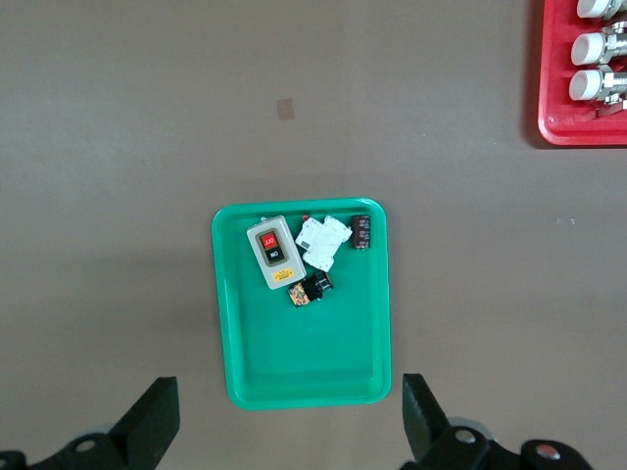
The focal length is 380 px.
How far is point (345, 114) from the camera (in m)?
0.571
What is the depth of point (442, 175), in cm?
58.5
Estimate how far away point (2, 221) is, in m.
0.593
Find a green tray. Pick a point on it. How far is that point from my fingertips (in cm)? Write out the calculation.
Where the fingertips would meet: pixel (292, 382), depth ≈ 16.4 cm
Green tray: pixel (233, 395), depth ≈ 60.5 cm
Ahead = object depth - fingertip depth = 60.5 - 16.4 = 44.1 cm
Right of the fingertips ≈ -12.2 cm
Down from the fingertips ≈ 18.7 cm
Total distance = sqrt(ahead^2 + right^2 + down^2) = sqrt(44.1^2 + (-12.2)^2 + 18.7^2) = 49.4 cm
